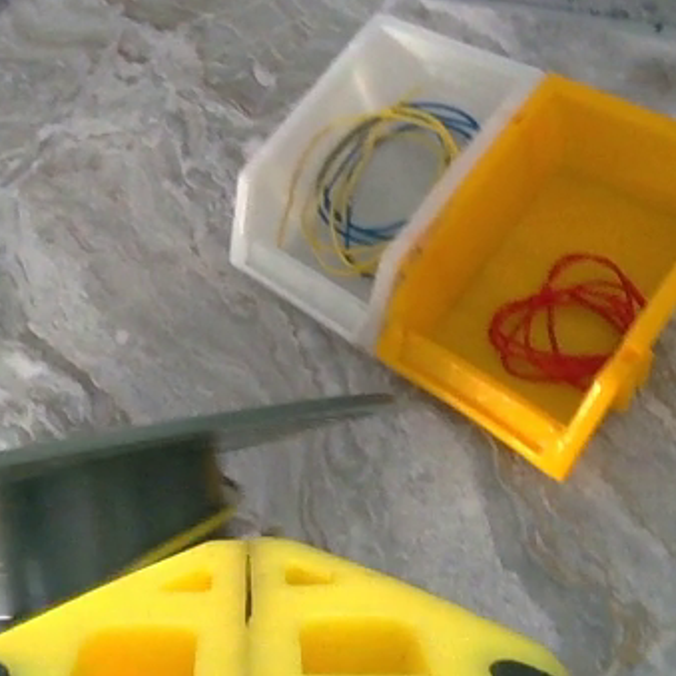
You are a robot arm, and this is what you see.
The width across the yellow bin at pixel column 593, row 172 works out to 12 cm.
The distance from the white bin at pixel column 393, row 60 to the yellow bin at pixel column 593, row 172 is 14 cm.
Measured end to end, the yellow bin at pixel column 593, row 172 is approximately 18 cm.
The estimated length of the white bin at pixel column 393, row 60 is 18 cm.
